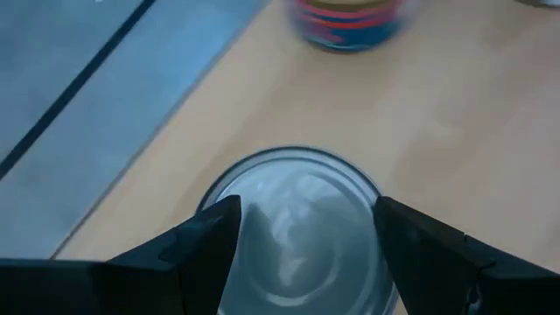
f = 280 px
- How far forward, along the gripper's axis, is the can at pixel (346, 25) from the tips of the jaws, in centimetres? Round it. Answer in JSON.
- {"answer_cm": 7}
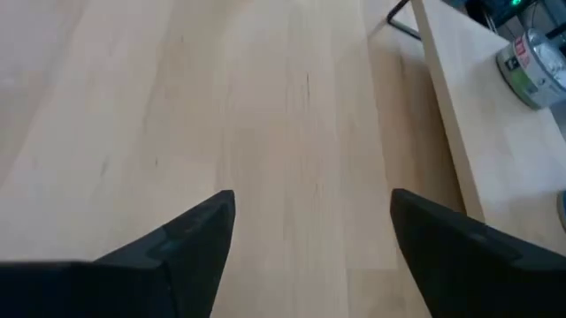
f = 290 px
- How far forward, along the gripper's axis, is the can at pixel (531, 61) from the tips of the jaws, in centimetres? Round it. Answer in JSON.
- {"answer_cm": 22}
